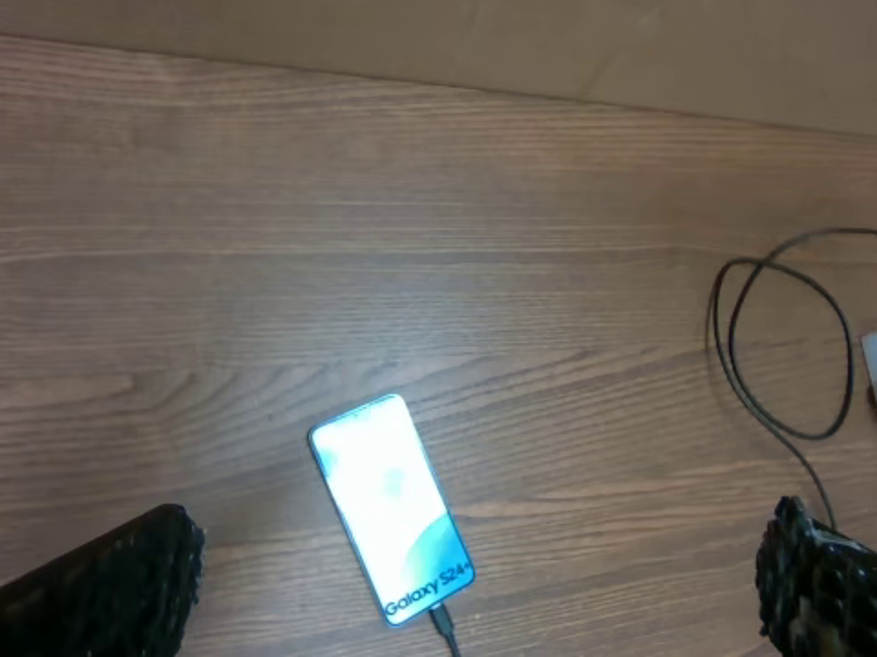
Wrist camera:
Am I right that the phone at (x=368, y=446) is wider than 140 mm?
No.

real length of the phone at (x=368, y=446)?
158 mm.

